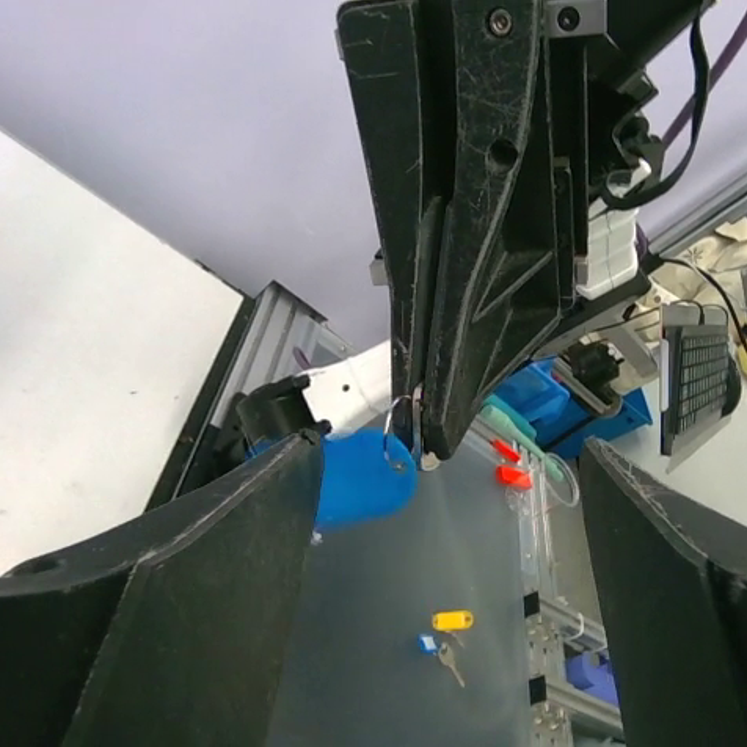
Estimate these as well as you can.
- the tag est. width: 2 cm
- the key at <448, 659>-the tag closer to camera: The tag
